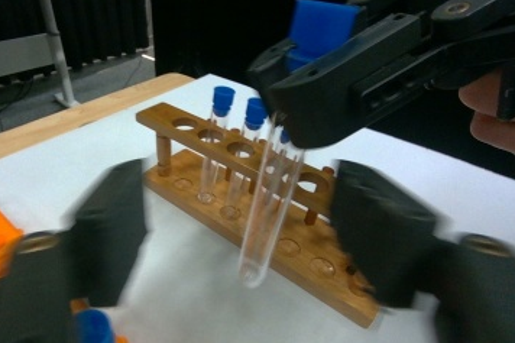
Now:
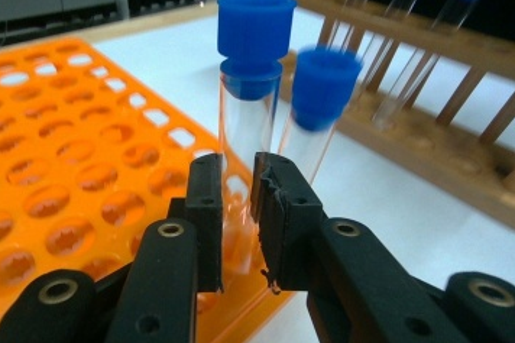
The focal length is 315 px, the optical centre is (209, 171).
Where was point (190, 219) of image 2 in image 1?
on the gripper
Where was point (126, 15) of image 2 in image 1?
[66, 75]
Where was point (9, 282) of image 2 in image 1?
out of view
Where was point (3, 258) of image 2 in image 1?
out of view
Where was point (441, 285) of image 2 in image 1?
out of view
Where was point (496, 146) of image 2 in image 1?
hidden
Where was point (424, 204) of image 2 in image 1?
[290, 312]
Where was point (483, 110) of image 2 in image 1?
hidden
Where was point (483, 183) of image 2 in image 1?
[335, 286]
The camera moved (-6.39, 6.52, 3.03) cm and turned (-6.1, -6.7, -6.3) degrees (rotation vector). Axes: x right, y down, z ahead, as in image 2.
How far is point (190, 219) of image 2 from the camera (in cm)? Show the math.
Match in image 1: it moves with the camera, so can't triangulate
Estimated depth ≈ 7.6 cm
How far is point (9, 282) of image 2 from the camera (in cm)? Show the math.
Match in image 1: out of view, so can't triangulate
Estimated depth ≈ 10.6 cm
